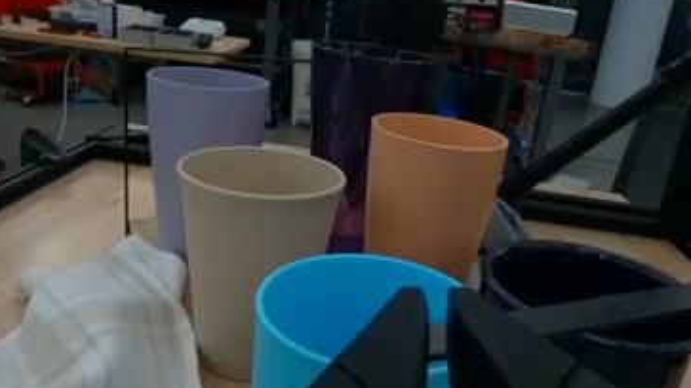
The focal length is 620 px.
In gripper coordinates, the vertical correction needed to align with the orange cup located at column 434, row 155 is 2 centimeters down.
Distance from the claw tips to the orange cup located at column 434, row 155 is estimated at 21 centimeters.
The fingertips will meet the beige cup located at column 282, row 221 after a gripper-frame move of 6 centimeters to the left, 4 centimeters down and 17 centimeters forward.
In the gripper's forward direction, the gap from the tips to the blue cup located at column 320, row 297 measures 14 centimeters.
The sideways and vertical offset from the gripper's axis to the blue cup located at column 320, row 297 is 4 centimeters to the left and 7 centimeters down.
